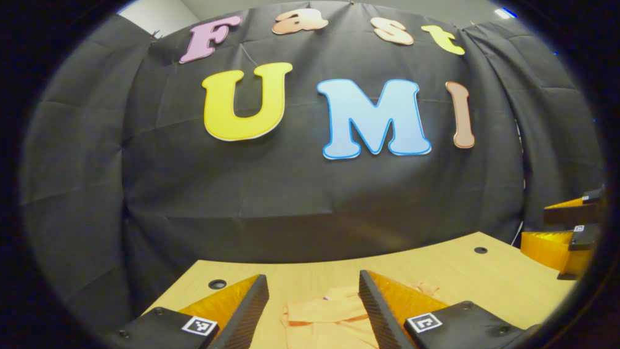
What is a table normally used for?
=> It gives a flat surface to put things on or work at.
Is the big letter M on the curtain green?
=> No, it's light blue.
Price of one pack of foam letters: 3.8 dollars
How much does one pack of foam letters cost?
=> One pack of foam letters costs 3.8 dollars.
Give the 3D distance separating the point at (233, 291) and the point near (331, 336). Answer in a sentence.
=> From the point at (233, 291) to the point near (331, 336) it is 33.1 centimeters.
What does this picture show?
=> A fisheye view past two gripper fingers shows a light wooden table with a pale orange cloth on it, in front of a black curtain decorated with colorful letters.
From this vantage point, how far off is the point near (331, 336)? Answer in a sentence.
=> From the lens, the point near (331, 336) is about 25.8 centimeters away.
Camera-to-point at (434, 97) range? Answer in a sentence.
=> The distance between the lens and the point at (434, 97) is 59.7 centimeters.
